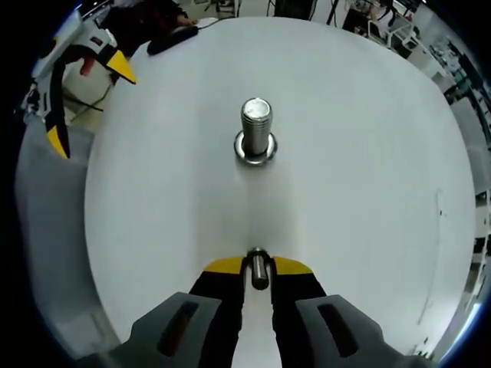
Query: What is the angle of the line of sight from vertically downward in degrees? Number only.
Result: 12
